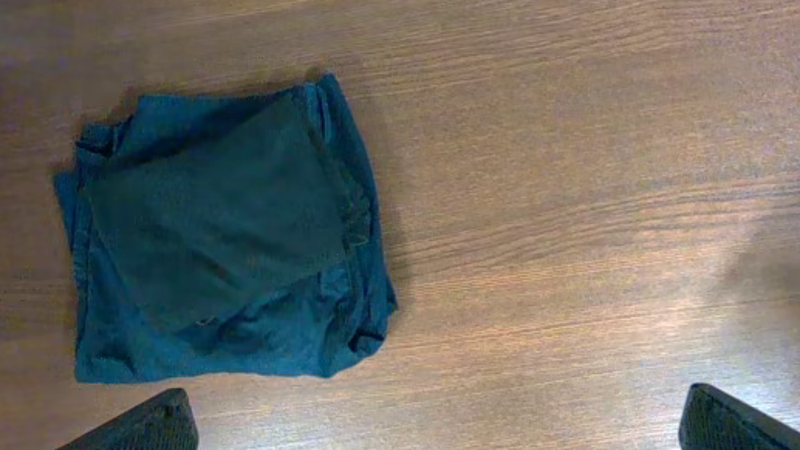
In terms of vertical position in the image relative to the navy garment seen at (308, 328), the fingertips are further down.
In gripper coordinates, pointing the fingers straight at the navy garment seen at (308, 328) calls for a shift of 0.11 metres left and 0.19 metres down.
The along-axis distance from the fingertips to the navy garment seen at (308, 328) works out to 0.28 metres.
